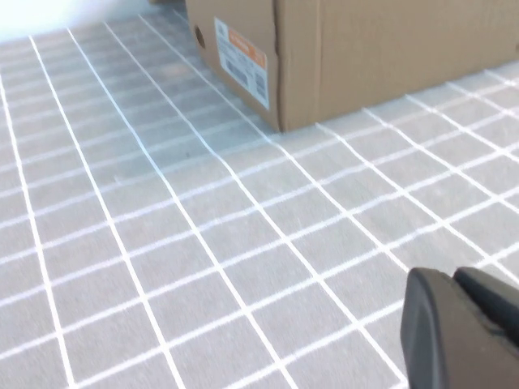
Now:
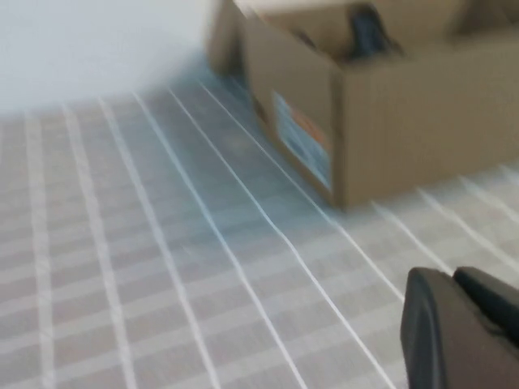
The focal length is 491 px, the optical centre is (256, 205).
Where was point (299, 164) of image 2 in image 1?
[240, 89]
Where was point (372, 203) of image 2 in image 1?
[316, 124]
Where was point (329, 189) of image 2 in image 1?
[270, 110]
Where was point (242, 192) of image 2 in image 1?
[179, 121]
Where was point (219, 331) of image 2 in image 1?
[153, 258]
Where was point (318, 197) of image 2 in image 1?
[260, 121]
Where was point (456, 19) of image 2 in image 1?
out of view
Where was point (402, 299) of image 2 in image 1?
[345, 214]
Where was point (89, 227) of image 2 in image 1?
[11, 164]
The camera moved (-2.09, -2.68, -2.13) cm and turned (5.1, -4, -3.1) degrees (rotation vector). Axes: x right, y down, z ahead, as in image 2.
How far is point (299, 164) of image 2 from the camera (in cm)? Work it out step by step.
Match in image 1: (240, 89)
Lens distortion: small
Corrected for the turn = (240, 89) rotated by (-5.1, 4, 3.1) degrees = (279, 134)
Parallax in y = 134 - 164 = -30 px
Pixels from centre = 134 - 205 = -71 px
Depth = (focal length * move down - pixels from centre * move ahead) / parallax = (491 * (-2.68) - (-71) * (-2.13)) / (-30) = (-1315.88 - 151.23) / (-30) = -1467.11 / (-30) = 48.9 cm
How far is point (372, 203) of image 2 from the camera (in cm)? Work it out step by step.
Match in image 1: (316, 124)
Lens distortion: small
Corrected for the turn = (316, 124) rotated by (-5.1, 4, 3.1) degrees = (353, 172)
Parallax in y = 172 - 203 = -31 px
Pixels from centre = 172 - 205 = -33 px
Depth = (focal length * move down - pixels from centre * move ahead) / parallax = (491 * (-2.68) - (-33) * (-2.13)) / (-31) = (-1315.88 - 70.29) / (-31) = -1386.17 / (-31) = 44.7 cm
